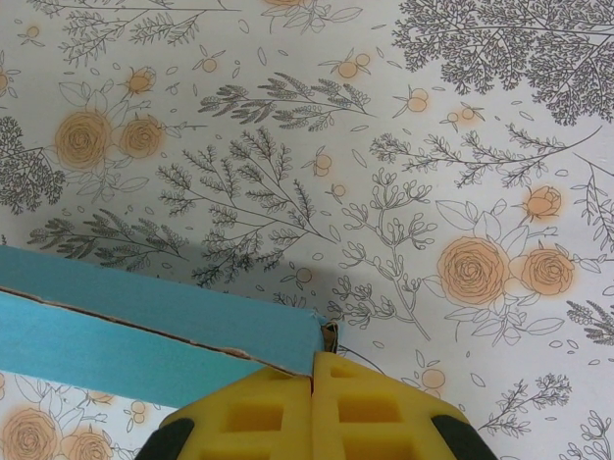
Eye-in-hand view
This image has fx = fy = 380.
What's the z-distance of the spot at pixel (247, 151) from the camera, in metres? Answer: The spot at pixel (247, 151) sits about 0.240 metres away.
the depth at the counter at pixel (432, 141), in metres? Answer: Its depth is about 0.228 metres.
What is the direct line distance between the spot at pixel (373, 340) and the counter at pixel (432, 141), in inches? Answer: Around 4.8 inches.
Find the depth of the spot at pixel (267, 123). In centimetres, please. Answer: Maybe 24.0 centimetres.
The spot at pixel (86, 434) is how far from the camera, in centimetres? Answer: It's roughly 23.6 centimetres from the lens.
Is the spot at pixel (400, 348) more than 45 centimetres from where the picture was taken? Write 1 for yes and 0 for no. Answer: 0
